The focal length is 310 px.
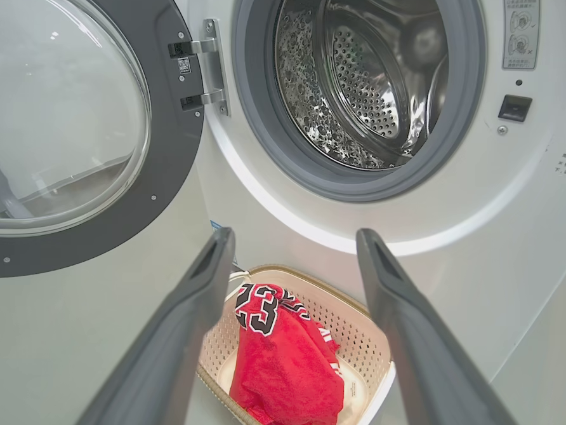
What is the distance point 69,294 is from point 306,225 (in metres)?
0.573

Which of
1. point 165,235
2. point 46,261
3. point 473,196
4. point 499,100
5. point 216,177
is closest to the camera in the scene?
point 499,100

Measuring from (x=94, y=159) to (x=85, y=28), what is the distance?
138 mm

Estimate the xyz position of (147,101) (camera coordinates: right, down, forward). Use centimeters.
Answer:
(-17.2, -14.0, 39.0)

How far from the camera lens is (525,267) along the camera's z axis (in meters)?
0.298

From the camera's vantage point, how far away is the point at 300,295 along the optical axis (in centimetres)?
53.5

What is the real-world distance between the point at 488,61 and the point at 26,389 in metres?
0.788

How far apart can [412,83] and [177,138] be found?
470mm

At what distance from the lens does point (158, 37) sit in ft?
1.227

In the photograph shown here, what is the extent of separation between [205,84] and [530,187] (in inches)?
15.92

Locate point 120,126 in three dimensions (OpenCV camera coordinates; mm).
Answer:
(-197, -104, 373)

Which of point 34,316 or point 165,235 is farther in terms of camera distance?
point 165,235

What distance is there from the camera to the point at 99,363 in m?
0.553

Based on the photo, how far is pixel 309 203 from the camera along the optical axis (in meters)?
0.470

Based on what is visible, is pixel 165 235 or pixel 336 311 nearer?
pixel 336 311

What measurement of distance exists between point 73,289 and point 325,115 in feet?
2.262

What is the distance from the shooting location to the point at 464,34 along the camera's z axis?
0.248m

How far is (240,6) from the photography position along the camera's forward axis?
1.232ft

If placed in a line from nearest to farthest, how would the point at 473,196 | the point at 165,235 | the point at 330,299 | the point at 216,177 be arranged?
the point at 473,196
the point at 330,299
the point at 216,177
the point at 165,235

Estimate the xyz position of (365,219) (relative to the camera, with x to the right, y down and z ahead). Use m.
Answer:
(0.108, 0.009, 0.417)

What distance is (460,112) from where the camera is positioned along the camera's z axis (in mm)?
280

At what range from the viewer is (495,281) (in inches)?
12.81

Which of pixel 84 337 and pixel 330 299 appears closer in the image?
pixel 330 299
